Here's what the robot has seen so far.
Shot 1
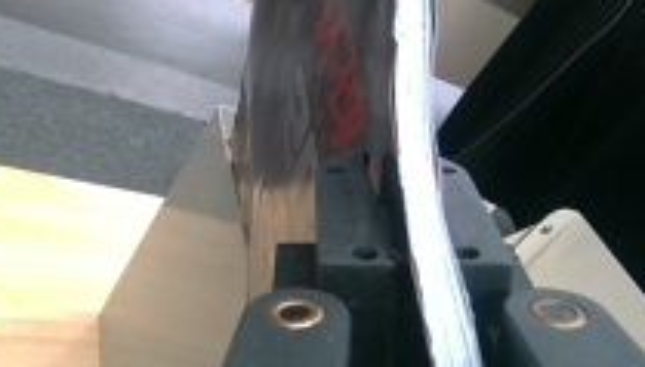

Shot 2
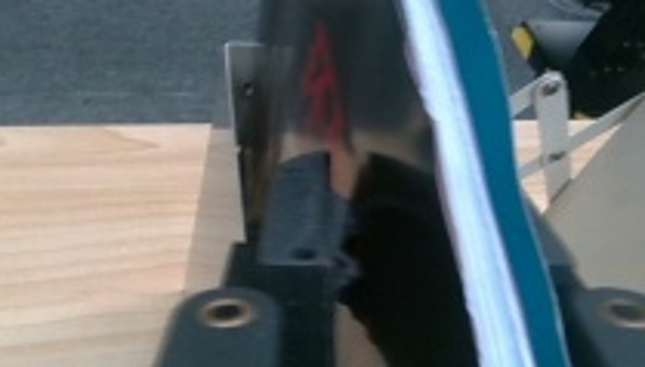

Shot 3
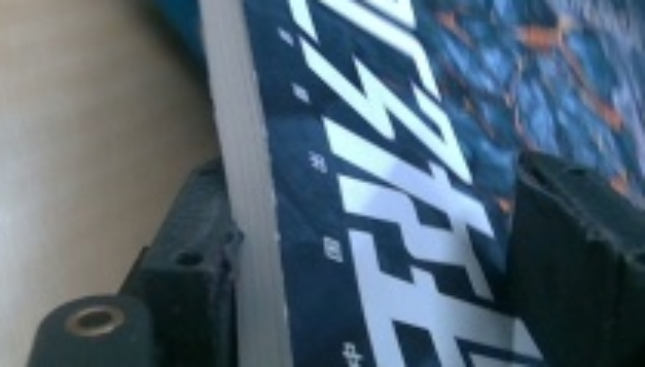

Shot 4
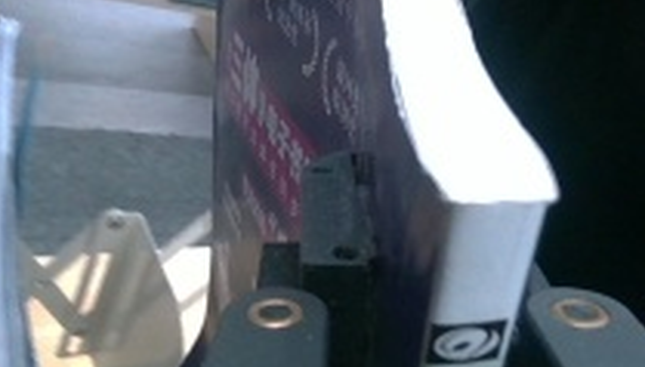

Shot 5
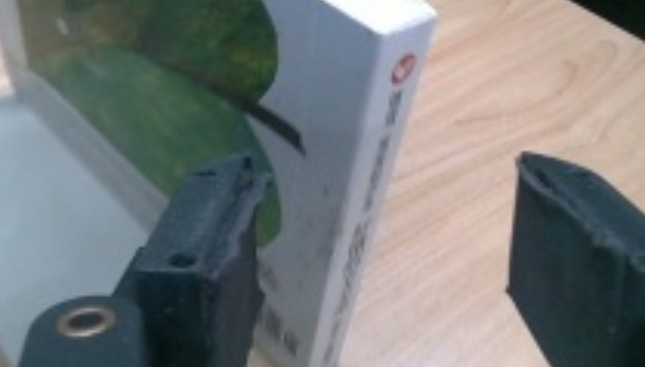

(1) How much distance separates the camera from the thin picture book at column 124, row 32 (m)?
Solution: 0.18
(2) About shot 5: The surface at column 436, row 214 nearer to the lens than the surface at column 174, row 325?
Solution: nope
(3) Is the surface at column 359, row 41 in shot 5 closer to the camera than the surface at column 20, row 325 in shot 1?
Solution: yep
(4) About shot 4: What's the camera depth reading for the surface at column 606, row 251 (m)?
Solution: 1.47
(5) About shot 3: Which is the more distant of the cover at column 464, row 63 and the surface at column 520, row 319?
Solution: cover at column 464, row 63
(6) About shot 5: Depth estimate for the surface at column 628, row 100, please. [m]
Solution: 0.35
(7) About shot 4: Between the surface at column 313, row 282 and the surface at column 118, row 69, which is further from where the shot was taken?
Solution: surface at column 118, row 69
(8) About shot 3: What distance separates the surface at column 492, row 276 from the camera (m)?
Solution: 0.11
